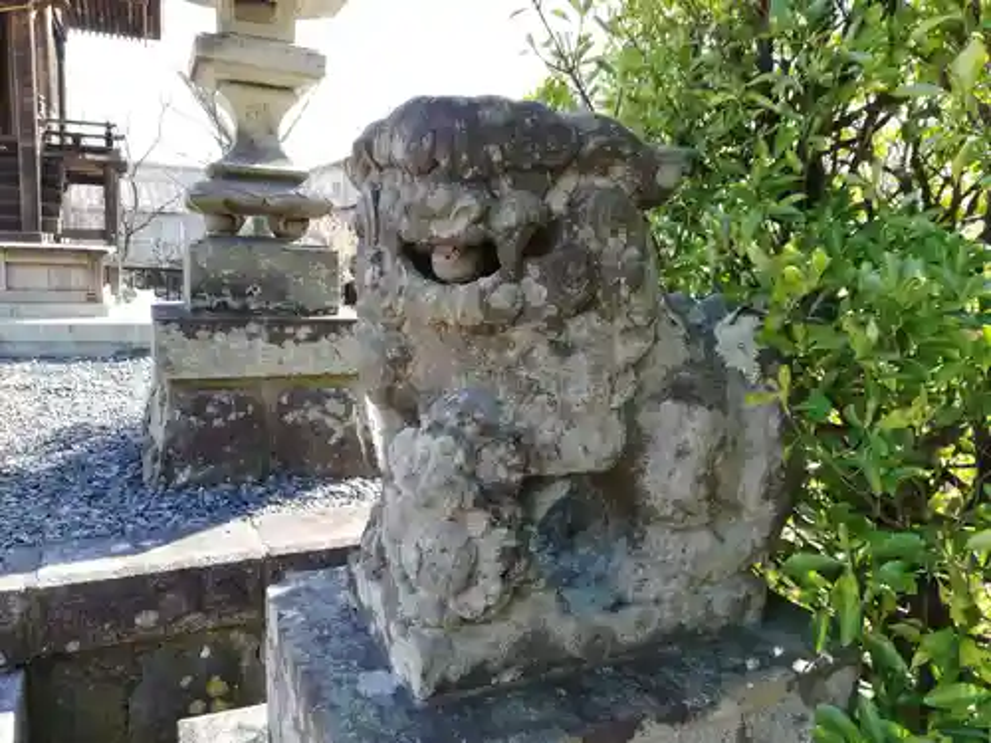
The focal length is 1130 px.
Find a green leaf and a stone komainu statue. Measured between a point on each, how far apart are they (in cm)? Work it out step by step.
Green leaf: pixel (847, 607), depth ≈ 132.6 cm
Stone komainu statue: pixel (546, 401), depth ≈ 144.9 cm
Difference across the image ≈ 42.3 cm
Depth difference = 144.9 − 132.6 = 12.3 cm
Straight-line distance = √(difference across the image² + depth difference²) = √(42.3² + 12.3²) = 44.1 cm
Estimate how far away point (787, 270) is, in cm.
132.9
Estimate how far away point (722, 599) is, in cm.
157.3
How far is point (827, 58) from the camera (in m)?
1.49
